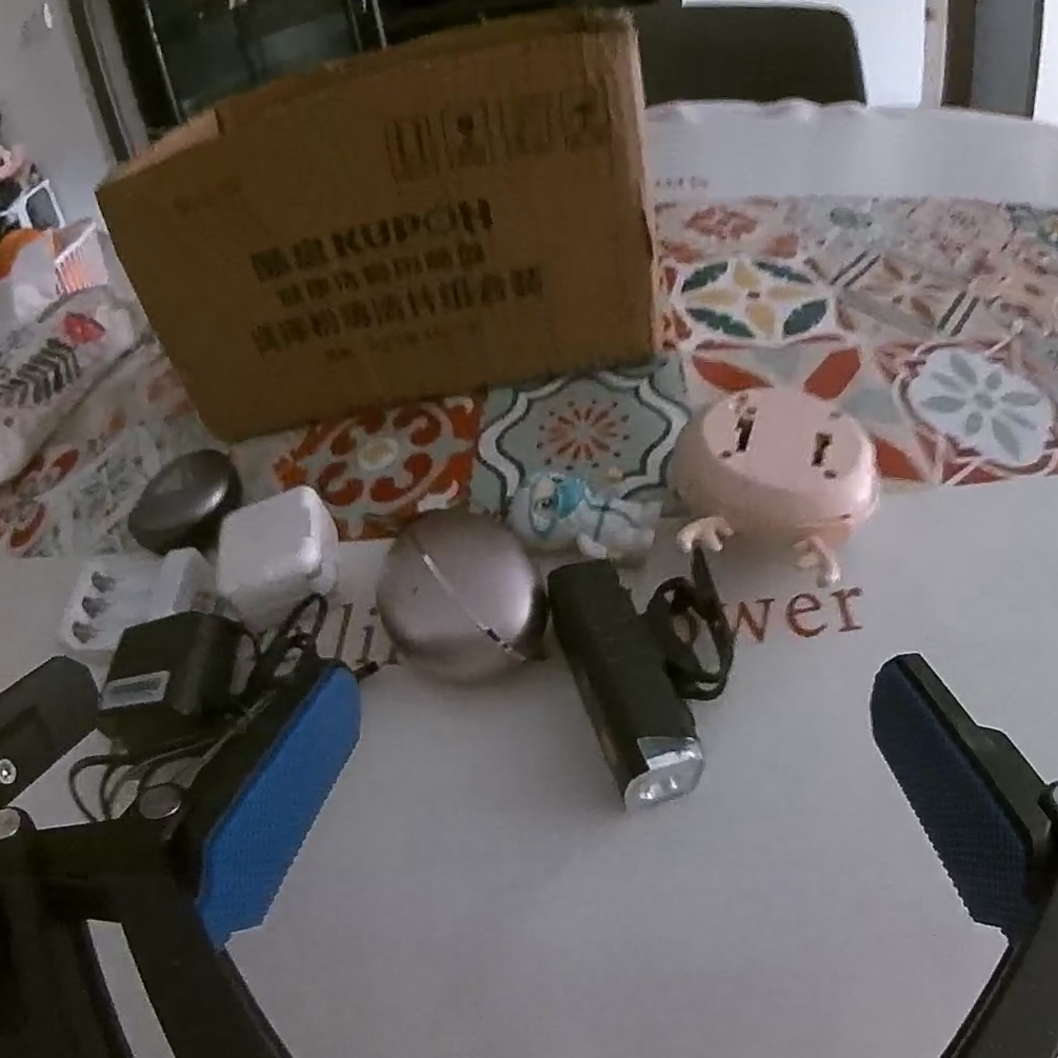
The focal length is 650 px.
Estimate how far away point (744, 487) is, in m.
0.193
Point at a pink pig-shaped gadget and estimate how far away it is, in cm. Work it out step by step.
Location: (770, 464)
Edges: (674, 454), (876, 504)
Size in pixels = √((876 − 674)² + (504 − 454)²) = 208 px
Physical size ≈ 6.8 cm
Depth = focal length × physical size / size in pixels = 650 × 6.8 / 208 = 21.2 cm
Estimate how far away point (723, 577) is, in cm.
21.5
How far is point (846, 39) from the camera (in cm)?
70.0
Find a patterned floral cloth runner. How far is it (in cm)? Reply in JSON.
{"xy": [992, 341], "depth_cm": 29.2}
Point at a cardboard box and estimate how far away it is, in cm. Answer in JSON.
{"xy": [424, 218], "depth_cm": 22.7}
